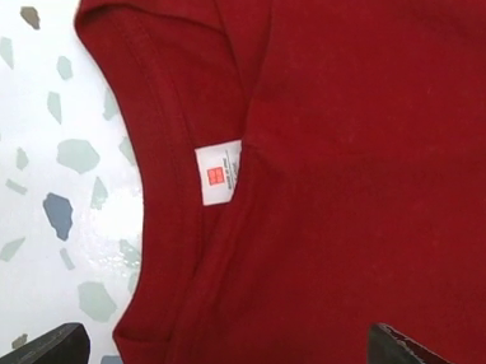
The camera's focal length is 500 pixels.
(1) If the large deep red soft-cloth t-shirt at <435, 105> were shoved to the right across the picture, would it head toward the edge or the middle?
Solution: The edge
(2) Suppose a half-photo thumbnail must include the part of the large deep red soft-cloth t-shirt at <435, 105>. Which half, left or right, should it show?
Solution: Right
